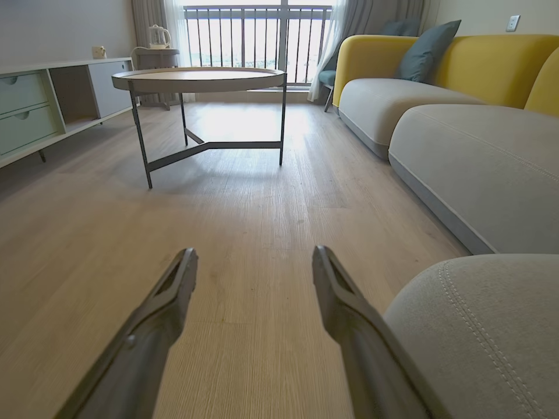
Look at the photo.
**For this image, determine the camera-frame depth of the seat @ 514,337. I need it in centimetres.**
26.2 centimetres

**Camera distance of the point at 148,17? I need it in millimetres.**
2626 millimetres

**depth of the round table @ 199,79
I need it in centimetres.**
106.2 centimetres

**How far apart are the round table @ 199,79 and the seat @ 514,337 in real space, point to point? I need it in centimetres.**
112.6 centimetres

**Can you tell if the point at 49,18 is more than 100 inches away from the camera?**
No

